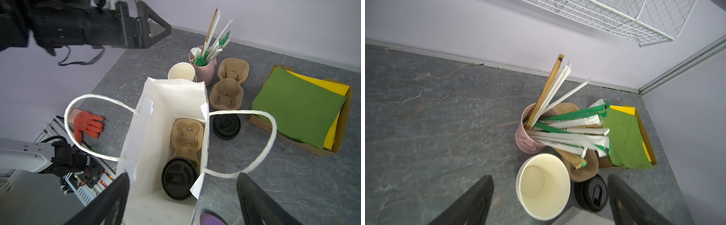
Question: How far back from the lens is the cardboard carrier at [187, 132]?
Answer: That's 45.6 cm.

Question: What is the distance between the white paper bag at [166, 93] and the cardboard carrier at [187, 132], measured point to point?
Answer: Somewhere around 20.9 cm.

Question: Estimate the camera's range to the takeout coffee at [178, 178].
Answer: It's about 30.1 cm away.

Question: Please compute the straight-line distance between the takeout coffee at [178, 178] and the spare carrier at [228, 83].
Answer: Looks like 33.2 cm.

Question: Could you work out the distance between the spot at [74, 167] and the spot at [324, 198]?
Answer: I get 74.1 cm.

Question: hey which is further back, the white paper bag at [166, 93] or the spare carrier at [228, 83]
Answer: The spare carrier sits farther back.

